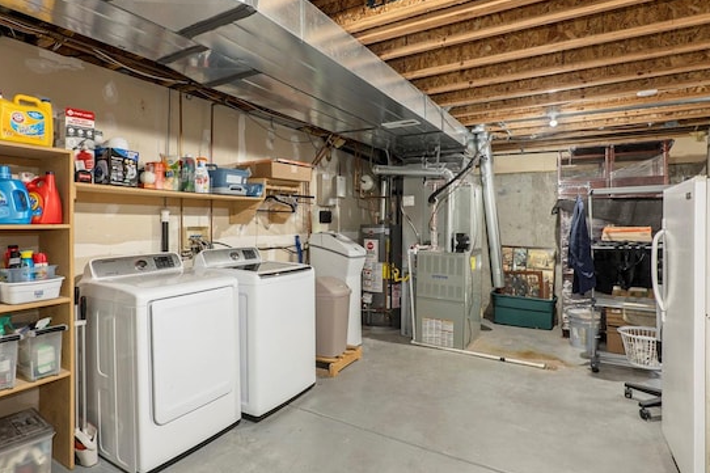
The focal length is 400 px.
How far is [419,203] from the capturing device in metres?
5.29

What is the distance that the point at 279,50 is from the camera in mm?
2260

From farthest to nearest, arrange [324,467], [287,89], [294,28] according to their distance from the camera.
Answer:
[287,89] > [324,467] > [294,28]

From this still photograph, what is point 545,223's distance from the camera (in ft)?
20.2

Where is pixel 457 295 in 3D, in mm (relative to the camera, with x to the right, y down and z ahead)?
(1166, 664, 4663)

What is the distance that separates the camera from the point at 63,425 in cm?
232

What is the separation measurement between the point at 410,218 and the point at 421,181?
1.64 feet

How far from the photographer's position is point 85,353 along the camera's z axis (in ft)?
8.22

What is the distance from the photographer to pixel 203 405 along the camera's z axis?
2566 mm

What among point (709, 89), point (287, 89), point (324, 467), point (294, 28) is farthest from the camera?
point (709, 89)

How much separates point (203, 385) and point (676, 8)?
3734mm

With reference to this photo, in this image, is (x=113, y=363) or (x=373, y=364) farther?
(x=373, y=364)

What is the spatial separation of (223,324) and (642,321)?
430cm

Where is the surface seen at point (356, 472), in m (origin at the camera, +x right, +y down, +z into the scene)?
(0.01, 1.36, 2.40)

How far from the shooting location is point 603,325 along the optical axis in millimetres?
4992

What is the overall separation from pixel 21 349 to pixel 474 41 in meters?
3.59

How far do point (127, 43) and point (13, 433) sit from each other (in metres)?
2.21

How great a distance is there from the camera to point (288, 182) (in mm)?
3905

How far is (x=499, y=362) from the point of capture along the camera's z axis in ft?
14.1

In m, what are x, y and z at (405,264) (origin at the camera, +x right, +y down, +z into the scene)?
(0.66, 0.36, 5.40)

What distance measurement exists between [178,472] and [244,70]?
2.50 meters
